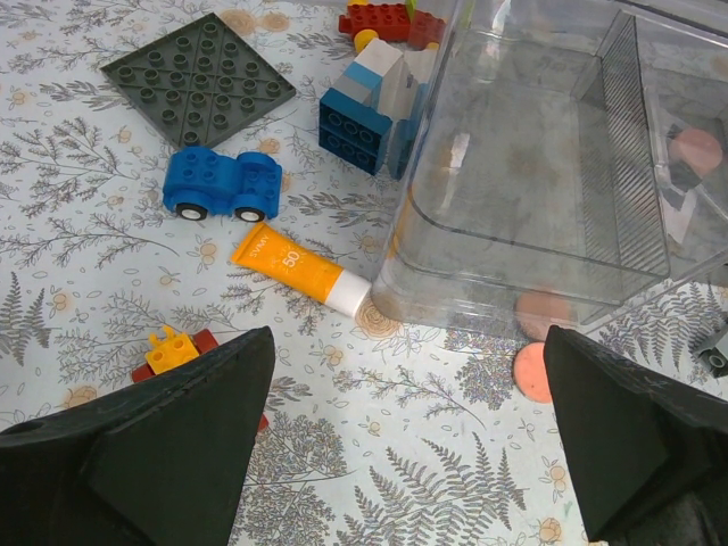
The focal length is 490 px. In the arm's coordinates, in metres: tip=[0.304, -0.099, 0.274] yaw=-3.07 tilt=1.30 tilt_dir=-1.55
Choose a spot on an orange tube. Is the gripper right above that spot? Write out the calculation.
Orange tube: at (269, 253)
Going straight down, the gripper lands at: (348, 436)
Offset right in the image ≈ -0.076 m
Offset up in the image ≈ 0.142 m
Image right, in the arm's axes = (cos(yaw), sin(yaw)) = (cos(-3.07), sin(-3.07)) = (-0.997, -0.072)
Image up, in the arm's axes = (-sin(yaw), cos(yaw)) = (0.072, -0.997)
Move = offset right × image right + offset up × image up = -0.076 × (-0.997, -0.072) + 0.142 × (0.072, -0.997) = (0.086, -0.136) m
Target = tip + move = (0.304, -0.099) + (0.086, -0.136) = (0.390, -0.235) m
Distance to move = √(0.086² + (-0.136)²) = 0.161 m
Lined up (within 0.02 m)? 0.161 ≥ 0.02, so no
